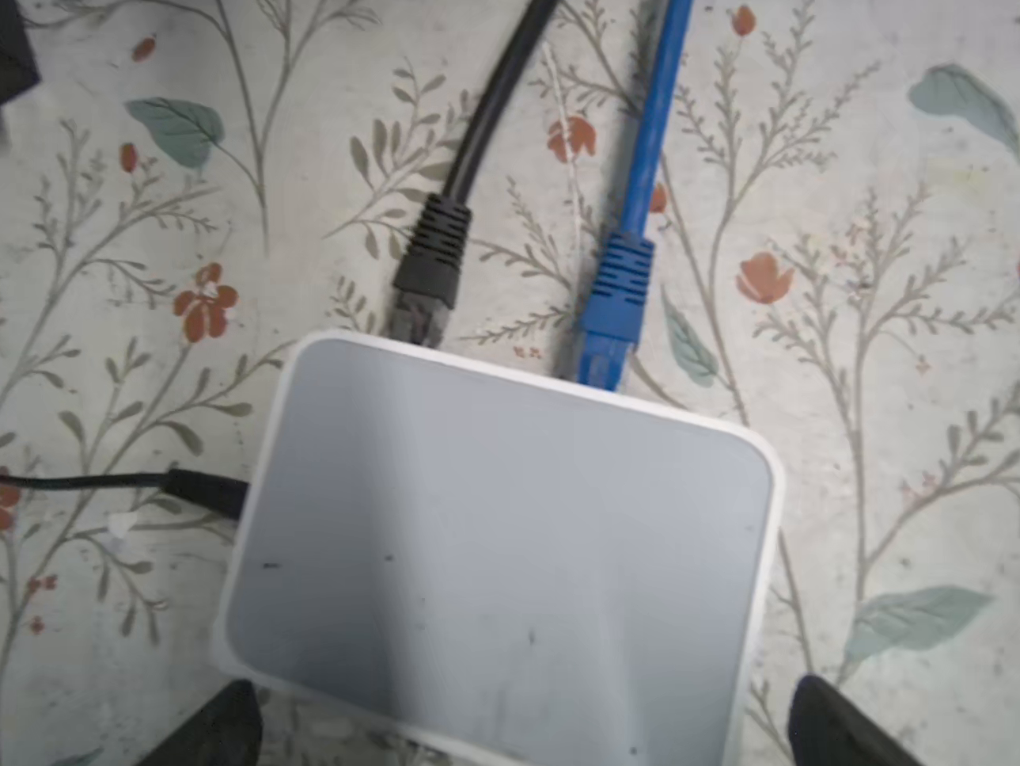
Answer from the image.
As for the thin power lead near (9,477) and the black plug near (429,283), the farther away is the thin power lead.
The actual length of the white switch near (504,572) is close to 10 cm.
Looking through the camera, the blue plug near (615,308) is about 11 cm away.
